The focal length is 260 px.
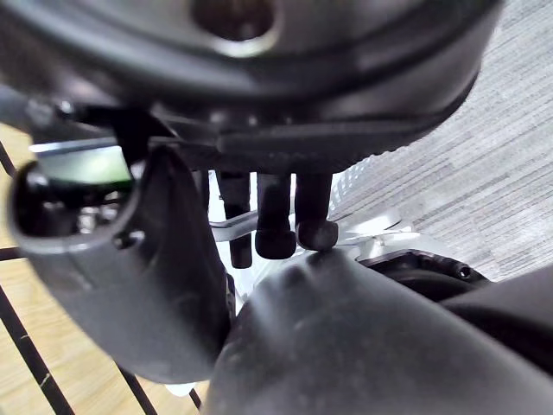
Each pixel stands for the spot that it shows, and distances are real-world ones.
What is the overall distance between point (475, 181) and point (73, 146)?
0.74 m

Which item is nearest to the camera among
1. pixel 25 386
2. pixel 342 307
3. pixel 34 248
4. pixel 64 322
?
pixel 34 248

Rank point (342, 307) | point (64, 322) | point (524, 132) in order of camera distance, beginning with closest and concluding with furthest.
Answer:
point (342, 307), point (64, 322), point (524, 132)

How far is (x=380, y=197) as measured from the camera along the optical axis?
2.133 ft

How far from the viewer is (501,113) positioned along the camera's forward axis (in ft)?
1.89

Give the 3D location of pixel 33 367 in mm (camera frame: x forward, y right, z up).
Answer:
(304, -296, -183)

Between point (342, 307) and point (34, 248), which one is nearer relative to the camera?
point (34, 248)

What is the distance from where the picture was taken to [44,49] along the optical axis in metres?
0.04

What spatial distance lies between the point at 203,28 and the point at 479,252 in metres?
0.76

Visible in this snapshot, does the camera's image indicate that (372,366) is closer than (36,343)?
Yes

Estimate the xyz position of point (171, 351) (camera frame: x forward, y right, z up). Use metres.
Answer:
(0.087, -0.036, -0.046)

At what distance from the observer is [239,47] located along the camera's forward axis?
0.04 meters

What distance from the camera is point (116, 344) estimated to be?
0.08 metres

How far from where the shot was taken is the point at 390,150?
69mm

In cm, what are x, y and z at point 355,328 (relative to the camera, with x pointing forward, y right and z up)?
(6.9, 2.0, -3.1)

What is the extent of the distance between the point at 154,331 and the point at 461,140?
71.8cm

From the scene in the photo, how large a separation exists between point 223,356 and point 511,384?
0.232 ft

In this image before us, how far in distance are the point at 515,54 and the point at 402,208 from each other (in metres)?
0.41

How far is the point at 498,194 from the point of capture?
595 mm

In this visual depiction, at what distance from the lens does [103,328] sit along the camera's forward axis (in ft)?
0.24

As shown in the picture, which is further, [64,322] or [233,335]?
[64,322]

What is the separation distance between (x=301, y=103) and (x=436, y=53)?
2.7 cm

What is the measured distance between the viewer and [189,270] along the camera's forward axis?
7.4 cm
